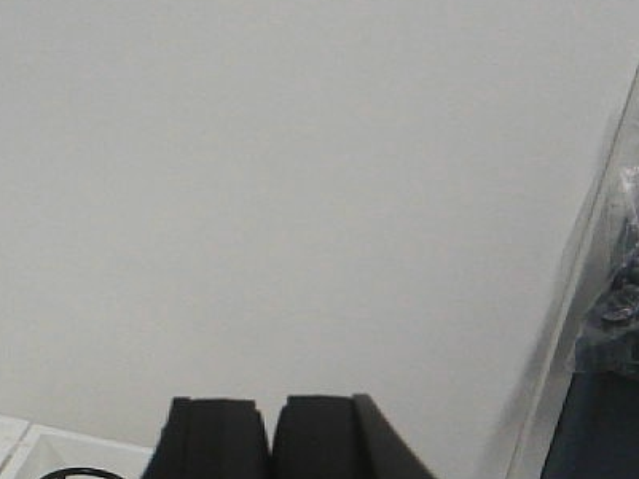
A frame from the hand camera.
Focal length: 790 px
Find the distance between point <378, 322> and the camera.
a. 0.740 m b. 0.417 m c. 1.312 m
a.
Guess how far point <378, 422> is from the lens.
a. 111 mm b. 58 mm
a.
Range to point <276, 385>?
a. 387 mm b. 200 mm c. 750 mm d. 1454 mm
c.
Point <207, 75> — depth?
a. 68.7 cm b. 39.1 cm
a.
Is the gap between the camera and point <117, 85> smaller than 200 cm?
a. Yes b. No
a.
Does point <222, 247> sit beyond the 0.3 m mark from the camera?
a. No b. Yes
b.
